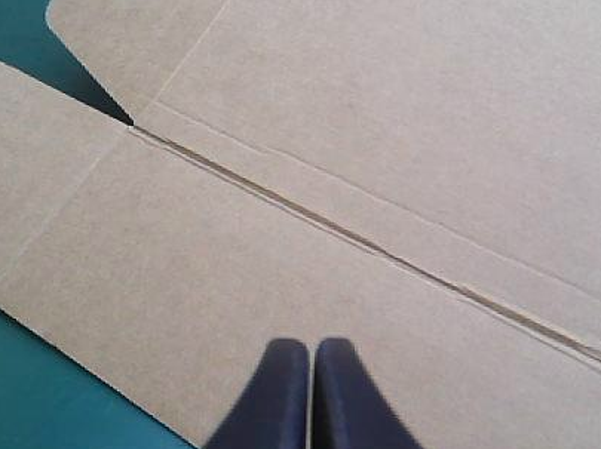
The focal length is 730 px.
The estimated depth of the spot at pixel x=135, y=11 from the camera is 37.2 cm.
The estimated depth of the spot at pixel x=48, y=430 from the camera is 27.2 cm.
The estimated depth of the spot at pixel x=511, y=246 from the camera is 28.0 cm.
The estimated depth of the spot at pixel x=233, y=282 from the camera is 29.6 cm.
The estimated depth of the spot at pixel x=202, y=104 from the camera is 33.7 cm.
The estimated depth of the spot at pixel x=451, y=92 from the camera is 31.3 cm.
